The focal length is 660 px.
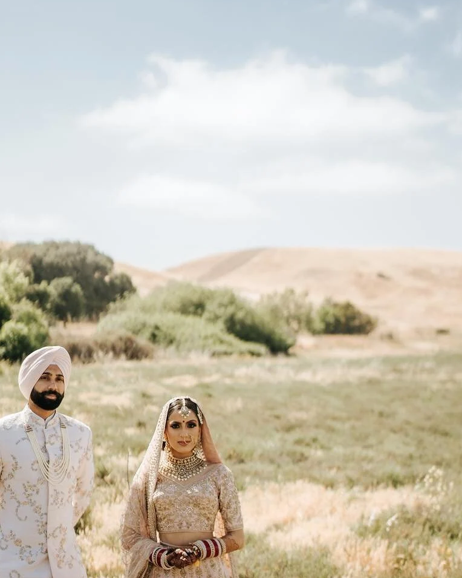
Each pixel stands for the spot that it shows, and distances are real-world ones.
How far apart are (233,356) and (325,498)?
103ft

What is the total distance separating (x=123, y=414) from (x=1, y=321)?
16.9m

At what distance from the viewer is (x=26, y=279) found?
36.8 metres

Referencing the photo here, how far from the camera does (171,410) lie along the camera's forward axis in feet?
13.3

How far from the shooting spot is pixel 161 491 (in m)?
3.99

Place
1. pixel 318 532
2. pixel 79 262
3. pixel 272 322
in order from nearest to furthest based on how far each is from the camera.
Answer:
1. pixel 318 532
2. pixel 272 322
3. pixel 79 262

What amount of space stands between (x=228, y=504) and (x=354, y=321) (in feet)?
225

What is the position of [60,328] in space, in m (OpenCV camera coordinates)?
(-10.20, 2.43, 39.17)

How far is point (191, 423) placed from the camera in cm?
400

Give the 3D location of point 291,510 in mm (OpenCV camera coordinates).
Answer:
(883, 3258, 9395)

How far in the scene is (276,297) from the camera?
6897 cm

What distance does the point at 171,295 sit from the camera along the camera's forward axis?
49.2m

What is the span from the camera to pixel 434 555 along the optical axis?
763 cm

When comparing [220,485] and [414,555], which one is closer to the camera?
[220,485]

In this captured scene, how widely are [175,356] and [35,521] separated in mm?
35224

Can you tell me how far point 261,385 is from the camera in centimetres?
2547

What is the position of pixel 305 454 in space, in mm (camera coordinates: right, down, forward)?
(1607, 3570, 13876)

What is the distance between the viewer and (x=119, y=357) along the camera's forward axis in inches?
1394

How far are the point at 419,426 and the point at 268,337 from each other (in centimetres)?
3273

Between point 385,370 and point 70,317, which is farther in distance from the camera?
point 70,317

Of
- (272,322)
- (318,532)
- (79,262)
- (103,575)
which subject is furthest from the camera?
(79,262)

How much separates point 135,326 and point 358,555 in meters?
36.4

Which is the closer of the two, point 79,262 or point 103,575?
point 103,575
